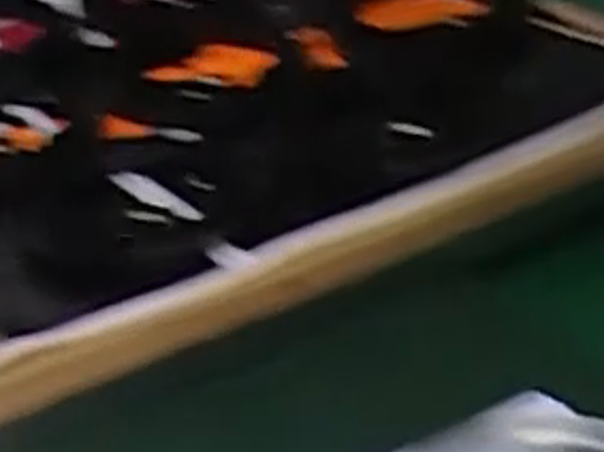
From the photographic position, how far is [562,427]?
52.3cm

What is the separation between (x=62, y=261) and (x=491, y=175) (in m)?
0.22

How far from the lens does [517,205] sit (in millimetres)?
641

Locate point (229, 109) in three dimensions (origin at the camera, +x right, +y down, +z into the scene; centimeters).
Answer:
(-4.3, -6.8, 72.0)

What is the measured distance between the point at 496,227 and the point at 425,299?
2.12 inches

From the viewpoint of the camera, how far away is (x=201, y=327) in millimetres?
566

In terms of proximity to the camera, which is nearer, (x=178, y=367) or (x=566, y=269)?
(x=178, y=367)

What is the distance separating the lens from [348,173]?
0.63 meters

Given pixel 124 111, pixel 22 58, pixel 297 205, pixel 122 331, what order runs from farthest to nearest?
pixel 22 58, pixel 124 111, pixel 297 205, pixel 122 331

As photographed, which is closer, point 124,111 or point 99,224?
point 99,224

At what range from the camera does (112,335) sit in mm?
544

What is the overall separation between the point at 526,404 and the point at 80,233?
232 mm

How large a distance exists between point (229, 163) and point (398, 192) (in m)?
0.10

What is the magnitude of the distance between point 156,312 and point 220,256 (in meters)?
0.04

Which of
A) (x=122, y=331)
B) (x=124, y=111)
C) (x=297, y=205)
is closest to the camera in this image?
(x=122, y=331)

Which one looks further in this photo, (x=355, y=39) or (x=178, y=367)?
(x=355, y=39)

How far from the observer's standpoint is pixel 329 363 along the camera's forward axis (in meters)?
0.59

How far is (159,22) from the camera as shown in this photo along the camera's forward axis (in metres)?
0.86

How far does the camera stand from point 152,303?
0.56m

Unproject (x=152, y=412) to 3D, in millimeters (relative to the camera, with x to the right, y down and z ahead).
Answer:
(-69, 86, 558)

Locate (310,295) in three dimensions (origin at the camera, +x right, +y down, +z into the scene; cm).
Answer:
(0.4, 3.3, 59.1)

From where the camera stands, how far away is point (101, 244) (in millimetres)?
596

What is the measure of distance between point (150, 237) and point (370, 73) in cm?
18.9
